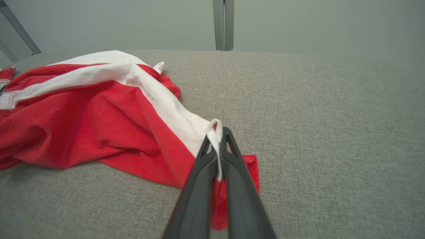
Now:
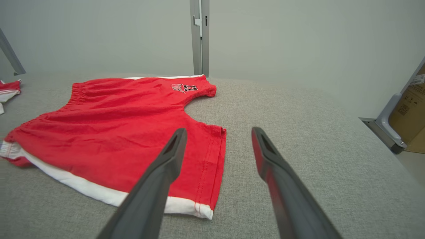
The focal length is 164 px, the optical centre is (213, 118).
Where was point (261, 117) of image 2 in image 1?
[320, 119]
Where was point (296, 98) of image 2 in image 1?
[371, 82]
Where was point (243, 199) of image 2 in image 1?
out of view
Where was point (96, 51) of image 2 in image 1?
[103, 25]
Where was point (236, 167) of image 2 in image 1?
[283, 227]
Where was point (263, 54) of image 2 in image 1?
[308, 14]
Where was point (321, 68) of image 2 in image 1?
[388, 33]
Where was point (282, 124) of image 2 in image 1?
[357, 133]
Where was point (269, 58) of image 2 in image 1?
[316, 20]
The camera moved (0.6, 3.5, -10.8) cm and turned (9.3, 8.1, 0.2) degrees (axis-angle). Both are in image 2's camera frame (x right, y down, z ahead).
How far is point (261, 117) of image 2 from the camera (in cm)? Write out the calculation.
Same point in image 1: (320, 119)
Lens distortion: small
With the camera's turn undone = (320, 119) rotated by (-9.3, -8.1, -0.2) degrees = (291, 145)
Disparity in x = 291 − 261 = 30 px
Pixels from centre = 291 − 213 = 78 px
Depth = (focal length × move right − pixels from centre × move ahead) / disparity = (164 × 0.6 − 78 × (-10.8)) / 30 = (98.4 − (-842.4)) / 30 = 940.8 / 30 = 31.4 cm
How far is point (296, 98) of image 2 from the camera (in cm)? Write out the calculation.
Same point in image 1: (371, 82)
Lens distortion: too large to triangulate
Depth ≈ 38.4 cm
